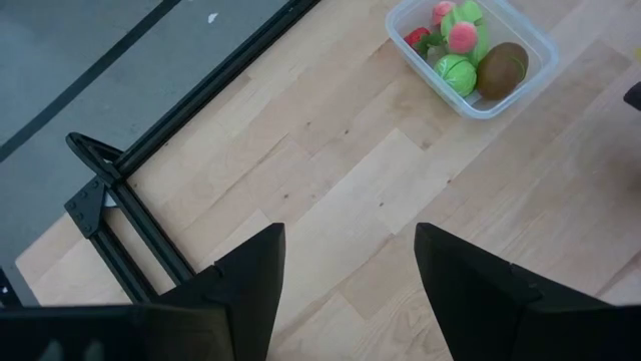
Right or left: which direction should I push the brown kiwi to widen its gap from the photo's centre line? right
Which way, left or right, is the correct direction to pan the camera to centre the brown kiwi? right
